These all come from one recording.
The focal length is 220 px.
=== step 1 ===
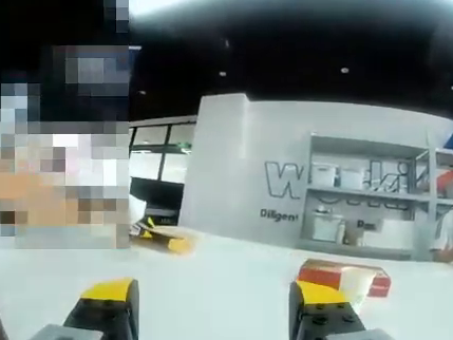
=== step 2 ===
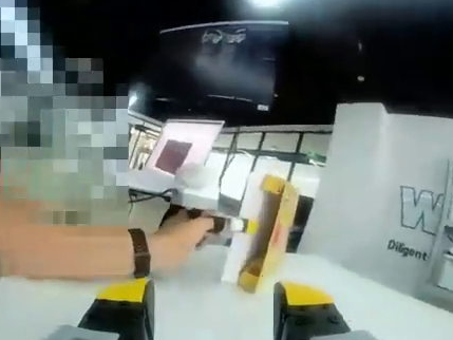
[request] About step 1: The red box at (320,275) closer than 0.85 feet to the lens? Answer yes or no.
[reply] no
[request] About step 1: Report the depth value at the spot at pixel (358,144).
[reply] Approximately 7.4 feet.
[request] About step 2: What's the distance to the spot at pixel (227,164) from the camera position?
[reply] That's 16.6 feet.
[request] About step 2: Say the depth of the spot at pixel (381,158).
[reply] That's 7.6 feet.
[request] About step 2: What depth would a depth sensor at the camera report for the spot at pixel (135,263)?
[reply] The spot at pixel (135,263) sits about 0.9 feet away.
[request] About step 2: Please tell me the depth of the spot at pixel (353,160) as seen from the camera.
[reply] I'd estimate 8.4 feet.
